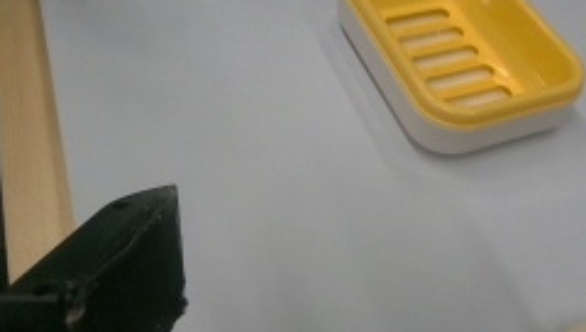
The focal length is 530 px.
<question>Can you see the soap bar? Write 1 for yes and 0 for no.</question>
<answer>0</answer>
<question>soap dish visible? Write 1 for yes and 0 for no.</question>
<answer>1</answer>
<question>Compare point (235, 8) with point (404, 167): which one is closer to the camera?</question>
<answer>Point (404, 167)</answer>
